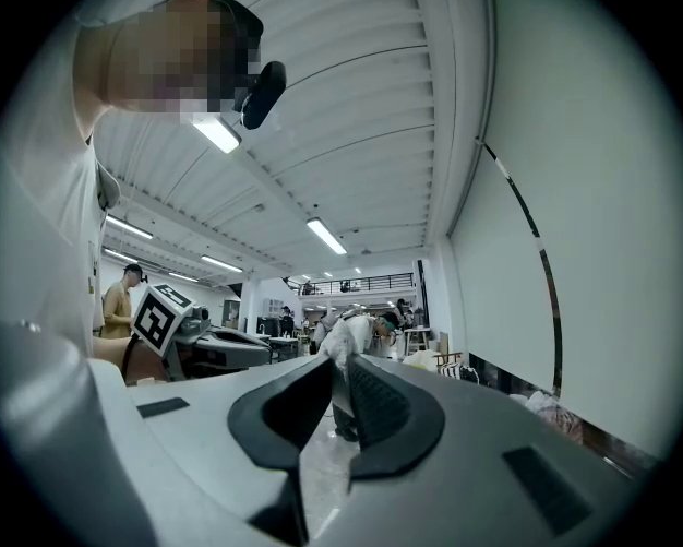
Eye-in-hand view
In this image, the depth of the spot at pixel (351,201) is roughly 233 cm.
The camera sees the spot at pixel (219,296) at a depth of 468 cm.
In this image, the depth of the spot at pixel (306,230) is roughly 305 cm.
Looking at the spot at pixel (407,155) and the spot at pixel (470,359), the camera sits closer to the spot at pixel (407,155).
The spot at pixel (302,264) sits 443 cm from the camera.
